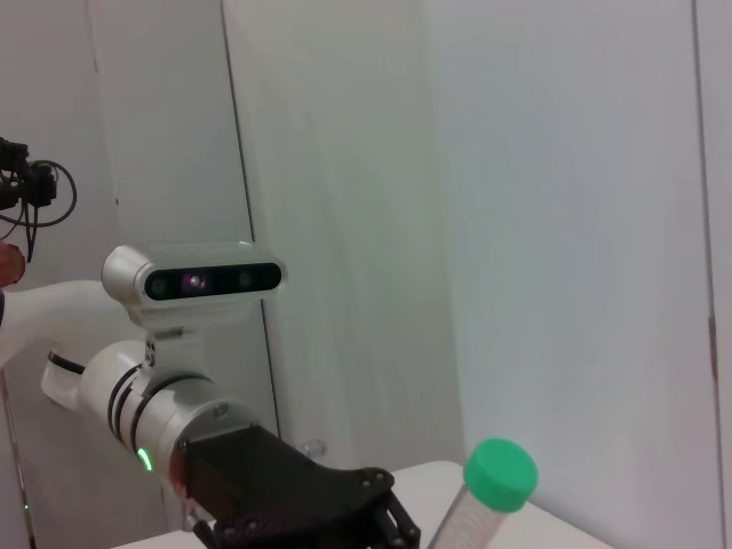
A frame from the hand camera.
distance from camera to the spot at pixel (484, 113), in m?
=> about 0.740 metres
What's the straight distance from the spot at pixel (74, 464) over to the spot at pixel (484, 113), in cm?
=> about 155.8 centimetres
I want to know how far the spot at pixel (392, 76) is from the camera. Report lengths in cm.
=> about 109.6 centimetres
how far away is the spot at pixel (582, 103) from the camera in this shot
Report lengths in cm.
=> about 61.2 centimetres
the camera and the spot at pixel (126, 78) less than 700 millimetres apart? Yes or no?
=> no
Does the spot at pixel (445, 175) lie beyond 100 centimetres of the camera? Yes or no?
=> no
